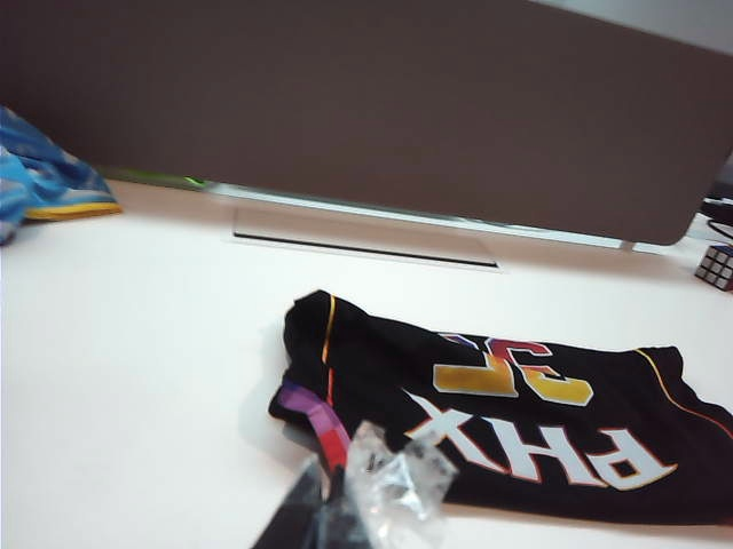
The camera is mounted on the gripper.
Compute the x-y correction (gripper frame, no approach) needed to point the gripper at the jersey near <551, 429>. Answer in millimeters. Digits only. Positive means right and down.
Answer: [157, 253]
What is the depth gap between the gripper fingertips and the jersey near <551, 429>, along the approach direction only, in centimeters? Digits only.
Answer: 26.5
